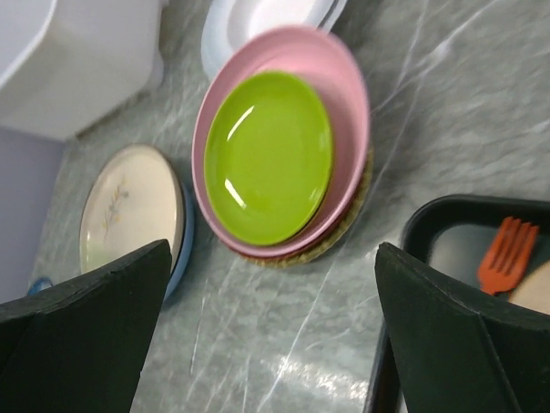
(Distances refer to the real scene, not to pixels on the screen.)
[request] I'd like to know the distance between the spot at (439, 234) and the spot at (86, 13). Use a full sentence.
[reply] Taking depth into account, the spot at (439, 234) and the spot at (86, 13) are 0.487 m apart.
[request] how far away is the spot at (50, 140) from the camera in this shot
Use a full sentence.
[reply] The camera sees the spot at (50, 140) at a depth of 0.753 m.
[request] Who's farther from the camera here, the spot at (56, 240) or the spot at (504, 221)? Use a full sentence.
[reply] Between the spot at (56, 240) and the spot at (504, 221), the more distant from the lens is the spot at (56, 240).
[request] Seen from the camera, which is farther off, the spot at (439, 234) or the spot at (86, 13)? Use a full sentence.
[reply] As for the spot at (439, 234) and the spot at (86, 13), the farther away is the spot at (86, 13).
[request] Distance of the spot at (237, 394) from the lens? Use a full sentence.
[reply] The spot at (237, 394) sits 0.340 m from the camera.
[request] At what distance from the camera does the spot at (361, 336) appear? Use a full sentence.
[reply] Relative to the camera, the spot at (361, 336) sits at a depth of 0.280 m.
